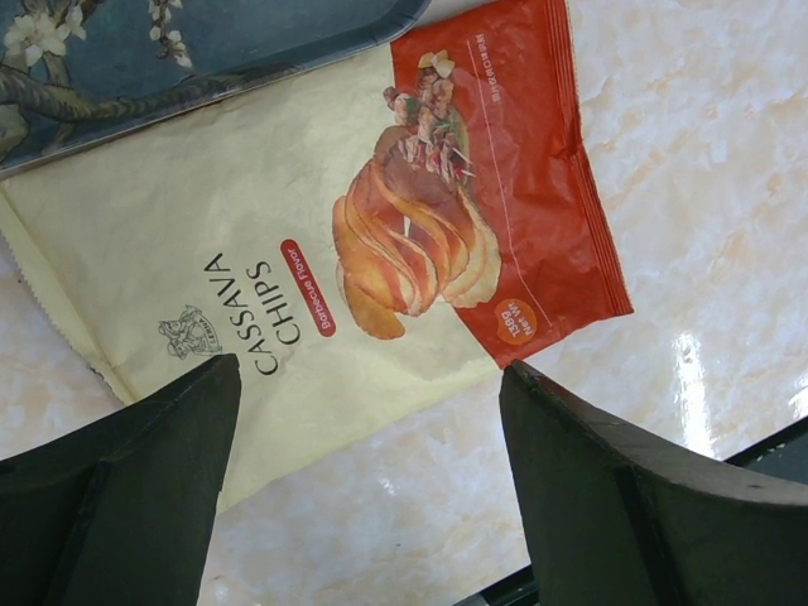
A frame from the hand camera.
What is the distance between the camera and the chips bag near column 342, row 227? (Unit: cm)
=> Approximately 26.9 centimetres.
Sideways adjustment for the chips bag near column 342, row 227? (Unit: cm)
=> 1.1 centimetres to the left to line up with the chips bag near column 342, row 227.
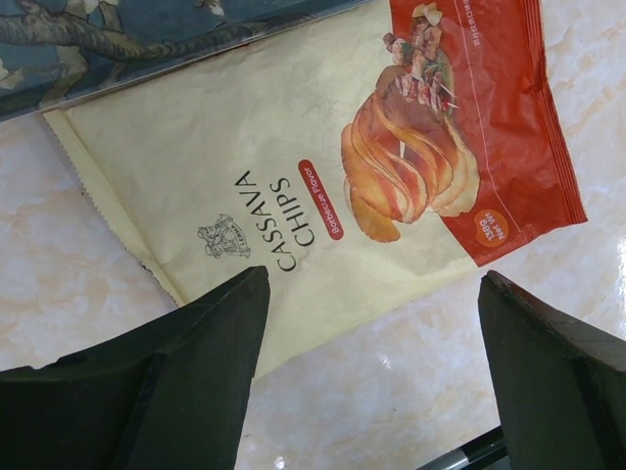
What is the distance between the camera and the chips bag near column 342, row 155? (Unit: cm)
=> Approximately 26.3 centimetres.
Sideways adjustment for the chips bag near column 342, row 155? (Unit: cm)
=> 1.6 centimetres to the left to line up with the chips bag near column 342, row 155.
